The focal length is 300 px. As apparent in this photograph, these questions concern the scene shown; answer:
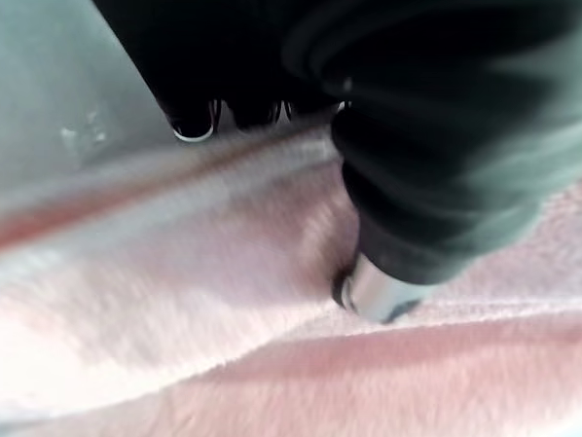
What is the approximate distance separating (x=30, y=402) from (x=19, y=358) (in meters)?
0.02

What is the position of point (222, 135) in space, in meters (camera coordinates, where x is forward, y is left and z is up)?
(0.127, 0.028, 0.034)

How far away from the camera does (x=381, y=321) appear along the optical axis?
10.2 centimetres

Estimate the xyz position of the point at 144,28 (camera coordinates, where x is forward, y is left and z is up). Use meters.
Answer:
(0.078, 0.036, 0.047)

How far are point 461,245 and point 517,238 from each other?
17mm

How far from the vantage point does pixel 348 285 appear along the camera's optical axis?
104 mm

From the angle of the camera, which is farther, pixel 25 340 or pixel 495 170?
pixel 25 340

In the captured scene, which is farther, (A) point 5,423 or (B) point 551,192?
(A) point 5,423

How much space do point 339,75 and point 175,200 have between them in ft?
0.28

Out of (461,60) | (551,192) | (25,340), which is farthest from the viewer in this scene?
(25,340)

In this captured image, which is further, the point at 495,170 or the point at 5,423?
the point at 5,423

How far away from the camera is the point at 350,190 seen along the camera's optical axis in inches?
3.51

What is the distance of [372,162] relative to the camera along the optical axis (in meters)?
0.07

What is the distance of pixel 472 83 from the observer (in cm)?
4.6

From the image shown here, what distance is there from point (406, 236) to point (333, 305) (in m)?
0.04

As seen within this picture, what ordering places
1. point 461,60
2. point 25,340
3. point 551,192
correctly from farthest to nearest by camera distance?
1. point 25,340
2. point 551,192
3. point 461,60

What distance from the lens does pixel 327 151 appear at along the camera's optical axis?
119 millimetres

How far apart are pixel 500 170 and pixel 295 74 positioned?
0.167ft

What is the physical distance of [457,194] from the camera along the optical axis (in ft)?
0.20

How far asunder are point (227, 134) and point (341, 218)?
2.31 inches

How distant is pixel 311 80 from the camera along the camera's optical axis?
7.1 cm

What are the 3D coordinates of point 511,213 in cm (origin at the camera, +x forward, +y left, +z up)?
(7.3, -5.2, 0.1)

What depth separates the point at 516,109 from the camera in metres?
0.05
